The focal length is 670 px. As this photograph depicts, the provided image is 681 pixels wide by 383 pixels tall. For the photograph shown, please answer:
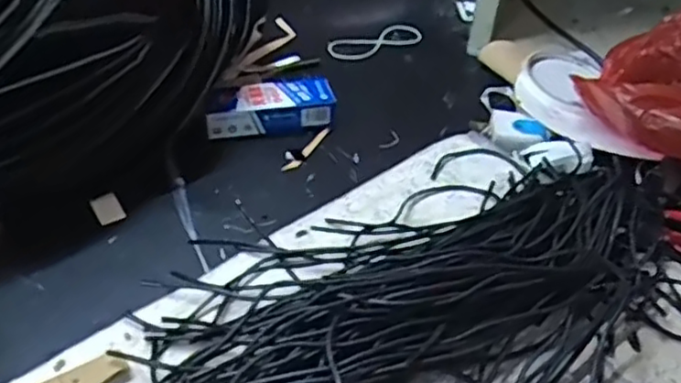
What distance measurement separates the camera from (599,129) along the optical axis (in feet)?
1.814

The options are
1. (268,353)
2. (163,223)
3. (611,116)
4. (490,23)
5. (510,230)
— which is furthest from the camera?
(490,23)

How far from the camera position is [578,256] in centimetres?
35.8

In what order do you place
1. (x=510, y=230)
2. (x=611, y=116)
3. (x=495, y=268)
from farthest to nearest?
(x=611, y=116), (x=510, y=230), (x=495, y=268)

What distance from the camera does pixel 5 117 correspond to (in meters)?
0.413

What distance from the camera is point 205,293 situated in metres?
0.366

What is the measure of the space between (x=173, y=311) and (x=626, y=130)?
35.7cm

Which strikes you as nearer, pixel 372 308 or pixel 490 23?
pixel 372 308

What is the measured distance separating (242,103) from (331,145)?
0.256 ft

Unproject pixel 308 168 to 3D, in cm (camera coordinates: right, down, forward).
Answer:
(-2.4, -1.8, 50.7)

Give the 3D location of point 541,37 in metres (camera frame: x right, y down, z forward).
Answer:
(0.194, -0.149, 0.650)

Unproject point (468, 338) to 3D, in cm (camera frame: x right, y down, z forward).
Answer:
(6.3, 7.3, 33.4)

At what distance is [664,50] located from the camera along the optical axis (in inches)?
23.01

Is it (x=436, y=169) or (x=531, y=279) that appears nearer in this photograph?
(x=531, y=279)

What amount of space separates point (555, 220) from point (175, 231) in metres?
0.240

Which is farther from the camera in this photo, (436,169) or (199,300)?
(436,169)

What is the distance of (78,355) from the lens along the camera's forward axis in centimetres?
33.5

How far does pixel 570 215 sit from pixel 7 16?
13.56 inches

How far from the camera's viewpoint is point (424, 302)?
33.3cm

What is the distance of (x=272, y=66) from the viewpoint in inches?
23.96

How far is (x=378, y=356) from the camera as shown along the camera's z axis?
31.9 cm

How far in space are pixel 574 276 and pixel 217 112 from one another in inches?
11.49

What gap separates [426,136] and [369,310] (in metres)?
0.249
